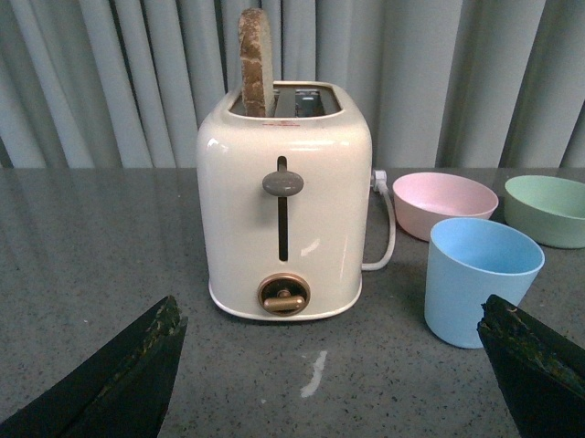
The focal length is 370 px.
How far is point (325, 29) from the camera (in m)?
0.506
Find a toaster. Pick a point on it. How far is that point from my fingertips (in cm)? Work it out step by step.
Where the fingertips would meet: pixel (329, 290), depth ≈ 10.2 cm
Toaster: pixel (283, 178), depth ≈ 21.3 cm
Ahead = object depth − fingertip depth = 21.3 − 10.2 = 11.1 cm
Right of the fingertips ≈ -1.5 cm
Down from the fingertips ≈ -4.5 cm
Total distance = √(ahead² + right² + down²) = √(11.1² + (-1.5)² + (-4.5)²) = 12.1 cm
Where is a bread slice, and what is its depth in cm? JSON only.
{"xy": [254, 38], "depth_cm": 27.3}
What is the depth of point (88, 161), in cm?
62.1
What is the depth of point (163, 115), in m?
0.575
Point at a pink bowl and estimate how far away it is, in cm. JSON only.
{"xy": [430, 198], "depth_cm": 48.2}
